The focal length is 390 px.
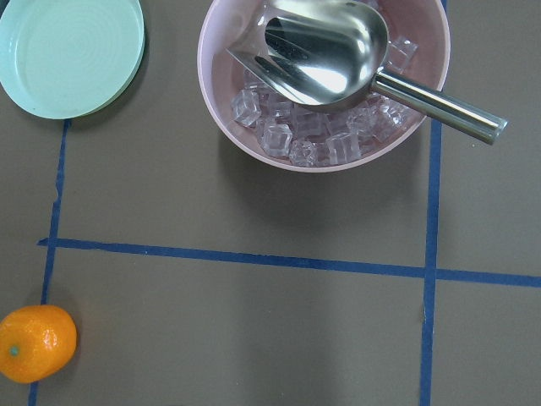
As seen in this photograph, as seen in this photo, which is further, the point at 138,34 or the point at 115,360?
the point at 138,34

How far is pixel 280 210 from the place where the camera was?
0.40m

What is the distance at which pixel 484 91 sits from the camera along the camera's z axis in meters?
0.38

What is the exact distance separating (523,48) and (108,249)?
473 mm

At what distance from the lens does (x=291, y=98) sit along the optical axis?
12.37 inches

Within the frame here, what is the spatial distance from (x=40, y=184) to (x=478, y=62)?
488 millimetres

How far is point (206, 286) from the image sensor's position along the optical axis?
0.41 meters

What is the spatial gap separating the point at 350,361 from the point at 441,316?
9.6cm

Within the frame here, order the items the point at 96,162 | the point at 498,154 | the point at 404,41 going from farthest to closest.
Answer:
1. the point at 96,162
2. the point at 498,154
3. the point at 404,41

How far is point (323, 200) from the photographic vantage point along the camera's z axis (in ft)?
1.30

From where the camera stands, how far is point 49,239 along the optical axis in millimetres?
440

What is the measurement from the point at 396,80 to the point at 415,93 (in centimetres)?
1.8

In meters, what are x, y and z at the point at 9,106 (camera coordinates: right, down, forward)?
(-0.314, -0.114, 0.466)

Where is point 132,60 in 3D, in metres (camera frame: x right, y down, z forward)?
(-0.157, -0.160, 0.441)

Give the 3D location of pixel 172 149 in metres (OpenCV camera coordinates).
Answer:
(-0.108, -0.057, 0.427)

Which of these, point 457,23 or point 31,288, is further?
point 31,288

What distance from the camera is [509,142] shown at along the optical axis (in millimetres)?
374

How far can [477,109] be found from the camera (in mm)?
267

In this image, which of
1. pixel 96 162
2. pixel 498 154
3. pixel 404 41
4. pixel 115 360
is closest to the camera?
pixel 404 41

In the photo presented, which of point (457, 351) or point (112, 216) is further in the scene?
point (112, 216)

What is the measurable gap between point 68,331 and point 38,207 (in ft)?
0.48

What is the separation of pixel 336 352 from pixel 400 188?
17.2 centimetres

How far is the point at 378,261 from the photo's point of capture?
382 millimetres
